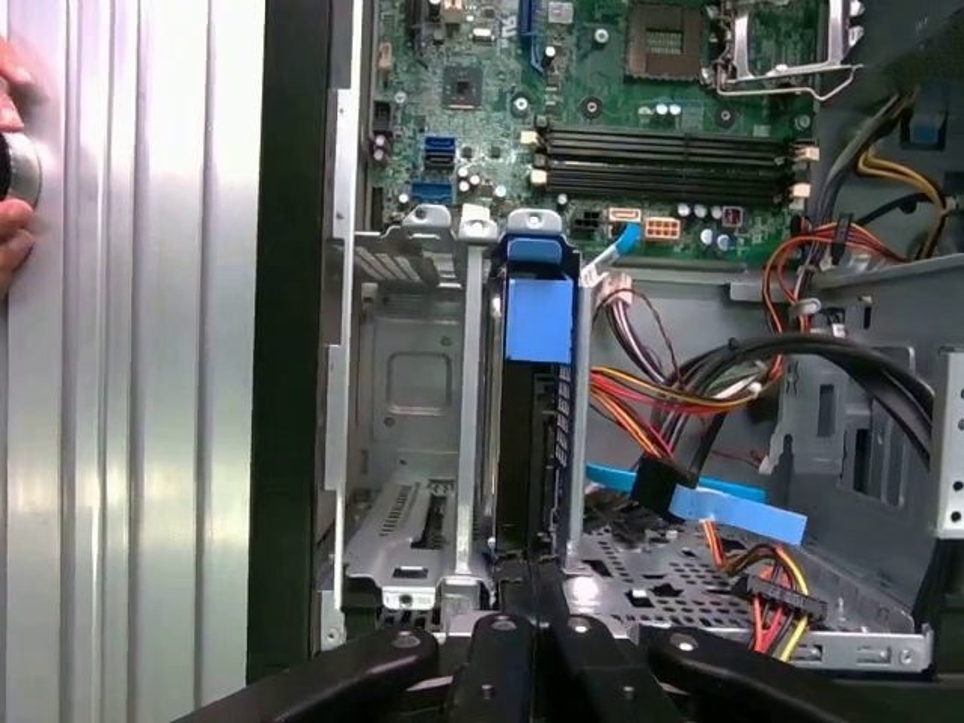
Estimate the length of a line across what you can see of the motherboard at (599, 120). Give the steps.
Real span ~ 24.1 cm
Endpoints: (373, 108), (810, 133)
Apparent span = sqrt((810 - 373)**2 + (133 - 108)**2) = 438 px
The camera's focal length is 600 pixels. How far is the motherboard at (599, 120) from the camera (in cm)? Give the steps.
Depth = focal length * real span / apparent span = 600 * 24.1 / 438 = 33.0 cm
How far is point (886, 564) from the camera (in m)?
0.26
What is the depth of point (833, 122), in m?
0.34
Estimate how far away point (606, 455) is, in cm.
34.6
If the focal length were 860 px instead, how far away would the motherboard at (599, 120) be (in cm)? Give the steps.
Depth = focal length * real span / apparent span = 860 * 24.1 / 438 = 47.3 cm
